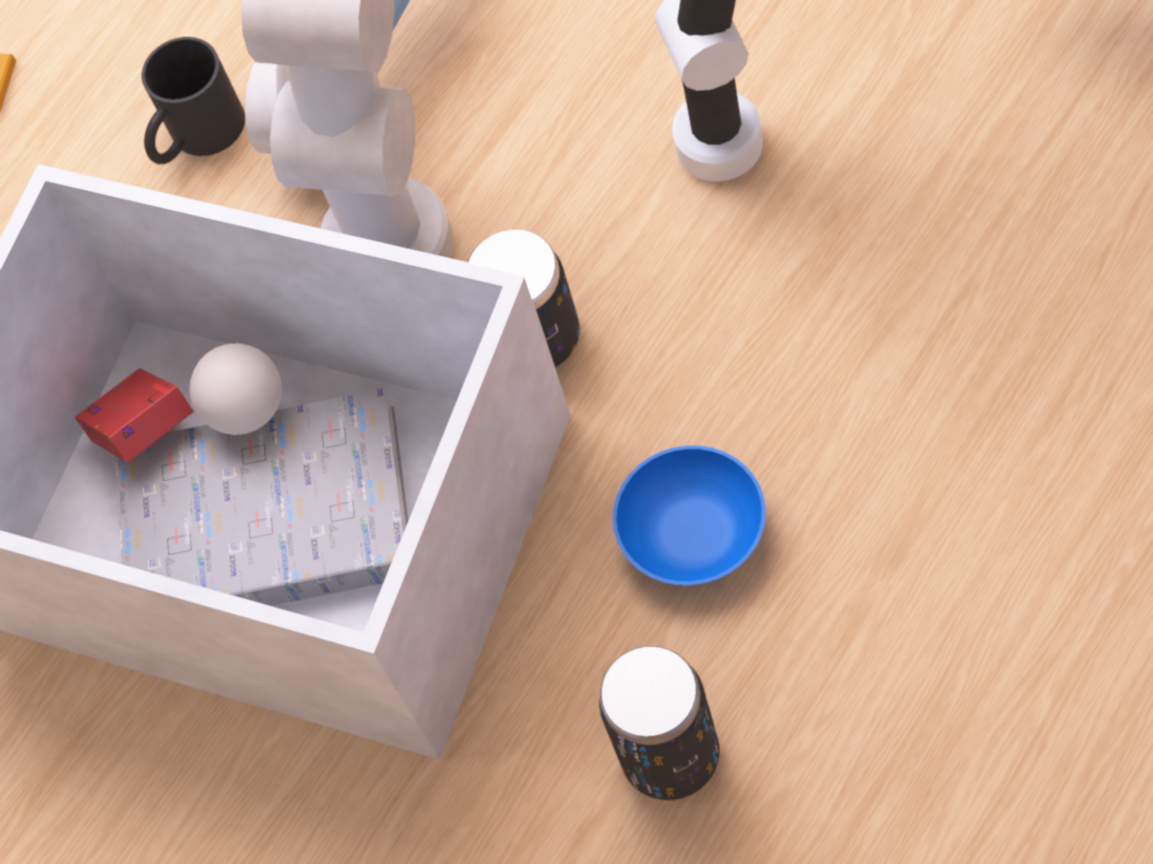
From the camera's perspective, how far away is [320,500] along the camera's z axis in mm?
1791

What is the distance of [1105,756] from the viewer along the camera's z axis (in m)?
1.644

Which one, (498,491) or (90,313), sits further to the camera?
(90,313)

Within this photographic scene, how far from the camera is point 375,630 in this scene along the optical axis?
1.531m

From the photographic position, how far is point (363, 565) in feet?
5.774

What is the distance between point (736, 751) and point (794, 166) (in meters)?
0.511

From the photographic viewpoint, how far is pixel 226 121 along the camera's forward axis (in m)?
1.979

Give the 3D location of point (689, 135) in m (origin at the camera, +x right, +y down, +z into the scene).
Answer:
(0.093, -0.245, 1.895)

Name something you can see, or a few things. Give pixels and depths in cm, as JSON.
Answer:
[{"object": "ball", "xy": [235, 389], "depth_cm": 177.3}, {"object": "mug", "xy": [184, 114], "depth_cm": 194.7}]

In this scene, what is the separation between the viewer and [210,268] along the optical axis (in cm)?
178.3

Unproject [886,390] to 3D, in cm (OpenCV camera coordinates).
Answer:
(24.4, -3.3, 180.2)

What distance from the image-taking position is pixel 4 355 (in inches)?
68.67

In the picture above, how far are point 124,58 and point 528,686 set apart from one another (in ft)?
2.386

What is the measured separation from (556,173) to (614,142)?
5.6cm

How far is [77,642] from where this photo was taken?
5.815 feet

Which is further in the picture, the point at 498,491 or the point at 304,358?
the point at 304,358

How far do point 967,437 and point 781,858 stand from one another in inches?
14.29

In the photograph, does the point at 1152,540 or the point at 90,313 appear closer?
the point at 1152,540
